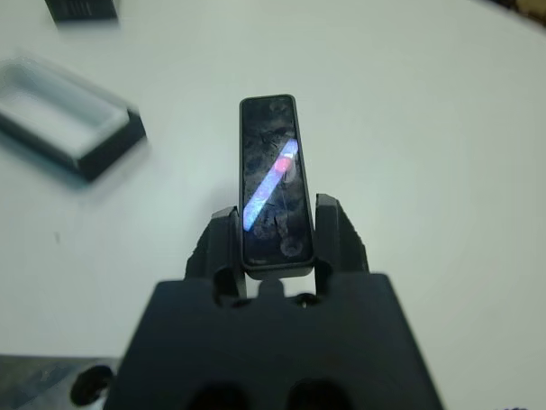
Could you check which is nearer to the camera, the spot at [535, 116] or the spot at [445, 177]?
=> spot at [445, 177]
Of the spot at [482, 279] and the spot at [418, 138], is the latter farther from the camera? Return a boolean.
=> true
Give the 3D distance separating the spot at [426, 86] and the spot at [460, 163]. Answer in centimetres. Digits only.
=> 9.3
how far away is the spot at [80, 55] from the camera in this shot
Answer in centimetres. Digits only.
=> 22.0
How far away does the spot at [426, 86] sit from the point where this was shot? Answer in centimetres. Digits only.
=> 25.8
